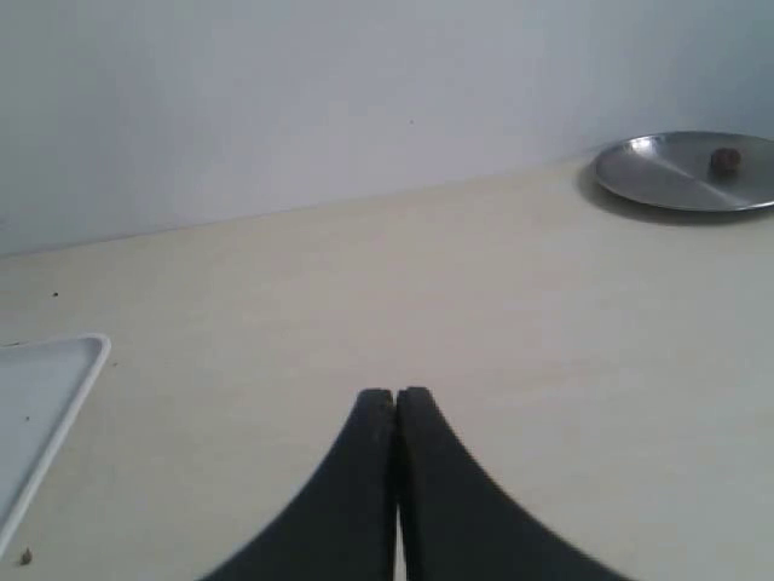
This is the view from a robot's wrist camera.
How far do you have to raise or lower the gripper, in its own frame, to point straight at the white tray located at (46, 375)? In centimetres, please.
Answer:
16.3 centimetres down
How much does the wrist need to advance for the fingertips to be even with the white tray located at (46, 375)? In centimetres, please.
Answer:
approx. 30.1 centimetres
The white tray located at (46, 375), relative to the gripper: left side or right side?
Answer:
left
